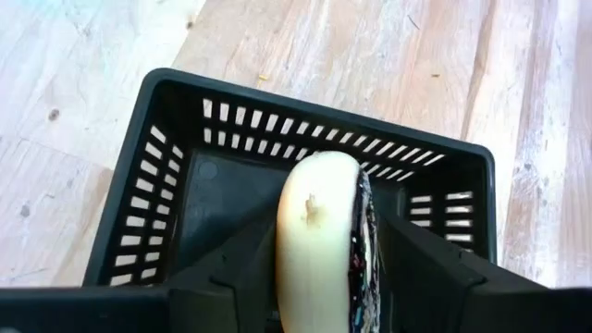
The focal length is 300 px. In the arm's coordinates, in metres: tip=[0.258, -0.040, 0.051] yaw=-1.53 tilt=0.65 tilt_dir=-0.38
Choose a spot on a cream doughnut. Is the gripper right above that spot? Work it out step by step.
Cream doughnut: at (319, 236)
Going straight down, the gripper lands at: (326, 222)
Offset right in the picture ≈ -0.010 m
Offset up in the picture ≈ -0.006 m
Picture right, in the arm's axes = (cos(yaw), sin(yaw)) = (cos(-1.53), sin(-1.53)) = (0.041, -0.999)
Picture up, in the arm's axes = (-sin(yaw), cos(yaw)) = (0.999, 0.041)
Move = offset right · picture right + offset up · picture up = -0.010 · (0.041, -0.999) + (-0.006) · (0.999, 0.041) = (-0.006, 0.010) m
New position = tip + move = (0.258, -0.040) + (-0.006, 0.010) = (0.252, -0.030) m
Distance to move = √((-0.006)² + 0.010²) = 0.012 m
Lined up (within 0.02 m)? 0.012 < 0.02, so yes
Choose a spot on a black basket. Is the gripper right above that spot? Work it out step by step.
Black basket: at (185, 139)
Going straight down, the gripper lands at: (326, 222)
Offset right in the picture ≈ -0.055 m
Offset up in the picture ≈ 0.043 m
Picture right, in the arm's axes = (cos(yaw), sin(yaw)) = (cos(-1.53), sin(-1.53)) = (0.041, -0.999)
Picture up, in the arm's axes = (-sin(yaw), cos(yaw)) = (0.999, 0.041)
Move = offset right · picture right + offset up · picture up = -0.055 · (0.041, -0.999) + 0.043 · (0.999, 0.041) = (0.041, 0.057) m
New position = tip + move = (0.258, -0.040) + (0.041, 0.057) = (0.299, 0.017) m
Distance to move = √(0.041² + 0.057²) = 0.070 m
Lined up (within 0.02 m)? 0.070 ≥ 0.02, so no
